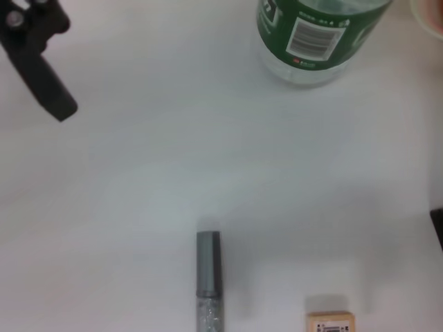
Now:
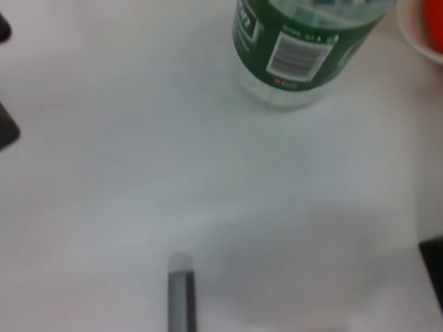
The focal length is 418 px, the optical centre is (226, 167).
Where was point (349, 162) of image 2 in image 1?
[365, 137]
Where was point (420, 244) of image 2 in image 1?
[431, 212]
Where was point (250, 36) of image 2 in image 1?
[271, 20]
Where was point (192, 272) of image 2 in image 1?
[218, 232]
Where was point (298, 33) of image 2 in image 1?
[313, 18]
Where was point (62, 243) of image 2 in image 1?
[106, 206]
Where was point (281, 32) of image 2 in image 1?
[298, 18]
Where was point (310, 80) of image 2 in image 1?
[326, 60]
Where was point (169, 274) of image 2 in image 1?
[197, 233]
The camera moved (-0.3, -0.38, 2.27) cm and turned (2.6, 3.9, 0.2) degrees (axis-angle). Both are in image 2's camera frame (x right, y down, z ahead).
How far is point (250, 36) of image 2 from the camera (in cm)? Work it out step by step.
Match in image 1: (271, 20)
Lens distortion: small
Without the rotation = (271, 20) rotated by (-2.6, -3.9, -0.2) degrees = (241, 42)
Parallax in x = 241 − 250 = -9 px, too small to triangulate
Depth ≈ 17.5 cm
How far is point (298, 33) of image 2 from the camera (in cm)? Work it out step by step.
Match in image 1: (313, 18)
Lens distortion: small
Without the rotation = (313, 18) rotated by (-2.6, -3.9, -0.2) degrees = (282, 40)
Parallax in x = 282 − 298 = -16 px
Pixels from centre = 282 − 226 = 56 px
Depth = (focal length × move right − pixels from centre × move ahead) / parallax = (418 × (-0.3) − 56 × 2.27) / (-16) = (-125.4 − 127.12) / (-16) = -252.52 / (-16) = 15.8 cm
